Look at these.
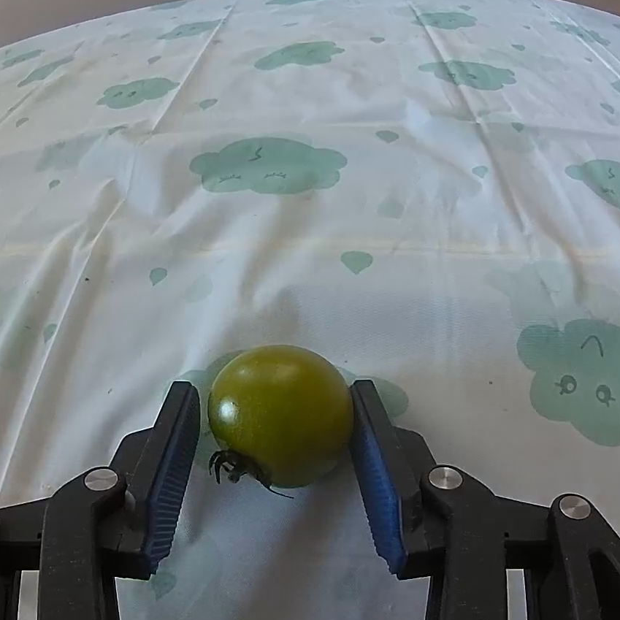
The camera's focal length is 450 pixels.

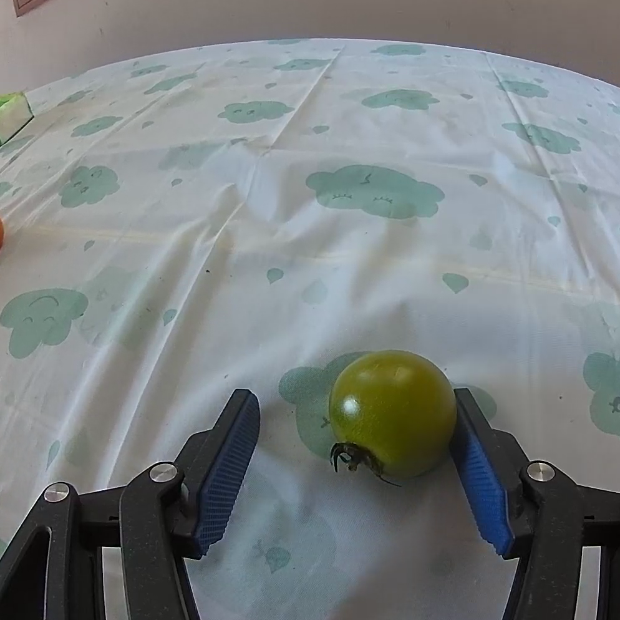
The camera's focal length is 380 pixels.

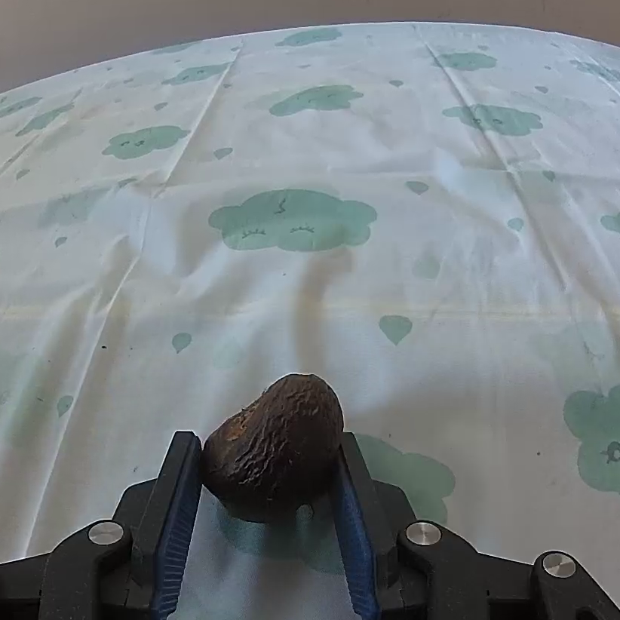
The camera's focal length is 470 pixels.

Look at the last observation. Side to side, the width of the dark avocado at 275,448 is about 36 mm.
